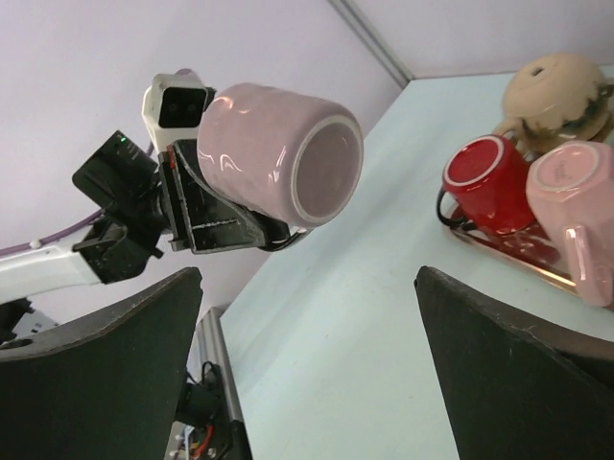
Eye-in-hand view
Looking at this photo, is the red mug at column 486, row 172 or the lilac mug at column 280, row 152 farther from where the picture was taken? It would be the red mug.
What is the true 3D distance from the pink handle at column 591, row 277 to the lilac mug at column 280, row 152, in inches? Somewhere around 10.2 inches.
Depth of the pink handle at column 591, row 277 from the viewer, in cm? It's about 28.8 centimetres away.
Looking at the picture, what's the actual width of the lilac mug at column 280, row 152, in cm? Close to 7.8 centimetres.
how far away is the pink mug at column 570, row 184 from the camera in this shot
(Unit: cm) Estimated at 28.1 centimetres.
